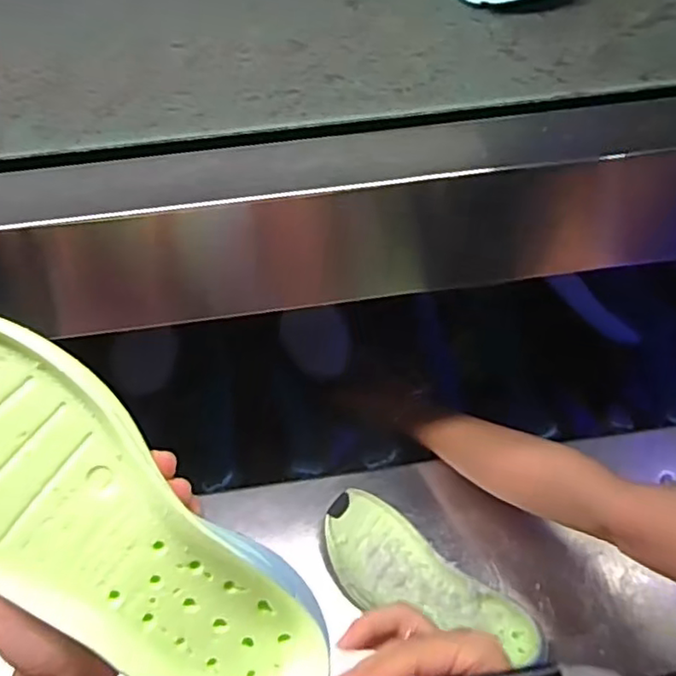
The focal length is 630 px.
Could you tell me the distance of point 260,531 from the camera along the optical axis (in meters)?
0.652

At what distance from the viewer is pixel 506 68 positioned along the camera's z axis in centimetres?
39.5

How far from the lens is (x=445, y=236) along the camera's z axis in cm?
77.0

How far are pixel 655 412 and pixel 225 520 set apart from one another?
0.543 m

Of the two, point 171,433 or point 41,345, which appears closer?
point 41,345

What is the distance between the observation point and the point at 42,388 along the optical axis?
28.1cm

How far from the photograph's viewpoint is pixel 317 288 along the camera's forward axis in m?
0.763

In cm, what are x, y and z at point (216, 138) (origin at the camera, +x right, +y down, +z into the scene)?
(-6.9, -11.1, 35.6)

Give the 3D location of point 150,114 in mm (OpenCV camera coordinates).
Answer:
(-109, -128, 362)

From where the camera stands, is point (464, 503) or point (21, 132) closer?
point (21, 132)

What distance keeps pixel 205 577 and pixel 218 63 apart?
0.300 m

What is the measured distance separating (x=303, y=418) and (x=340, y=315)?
129 millimetres

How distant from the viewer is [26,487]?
0.285 m

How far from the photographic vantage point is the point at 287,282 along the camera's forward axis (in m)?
0.751

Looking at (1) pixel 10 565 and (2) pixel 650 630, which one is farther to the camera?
(2) pixel 650 630

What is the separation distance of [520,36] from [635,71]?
0.072m

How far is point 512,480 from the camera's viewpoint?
597mm

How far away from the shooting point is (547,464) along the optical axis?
57.8 centimetres

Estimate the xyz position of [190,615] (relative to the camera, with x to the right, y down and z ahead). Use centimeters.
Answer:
(-7.7, 14.4, 31.7)

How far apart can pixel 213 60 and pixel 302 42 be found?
0.058 meters

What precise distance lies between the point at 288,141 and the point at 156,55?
11.4 cm

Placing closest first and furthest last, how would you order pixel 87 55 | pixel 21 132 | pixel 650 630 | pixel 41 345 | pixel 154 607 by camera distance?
pixel 41 345, pixel 154 607, pixel 21 132, pixel 87 55, pixel 650 630

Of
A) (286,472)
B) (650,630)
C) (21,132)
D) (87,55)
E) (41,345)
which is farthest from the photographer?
(286,472)
